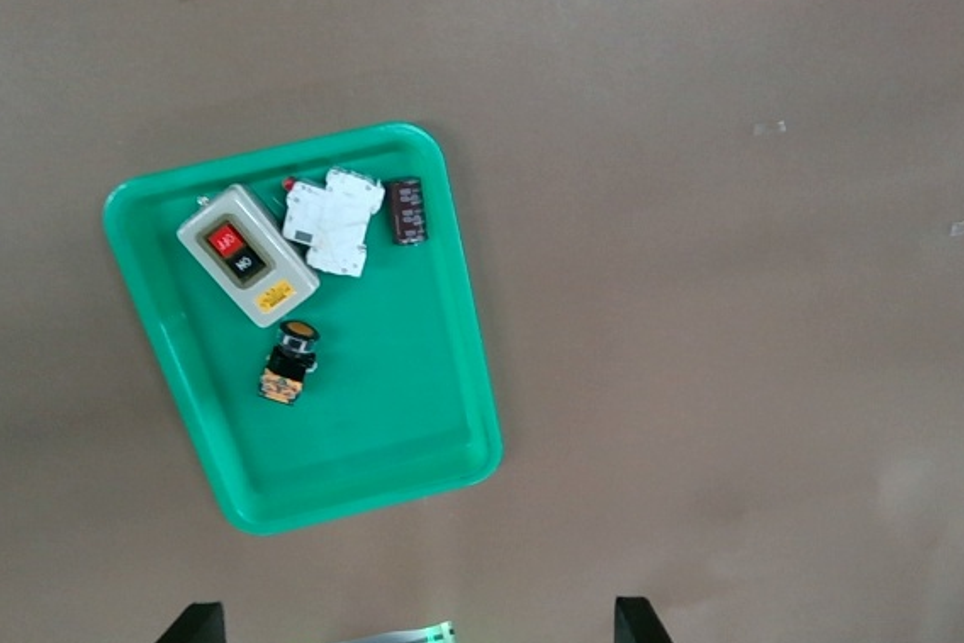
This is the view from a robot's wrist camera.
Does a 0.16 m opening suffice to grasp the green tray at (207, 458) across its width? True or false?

False.

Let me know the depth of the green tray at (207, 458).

Roughly 0.577 m.

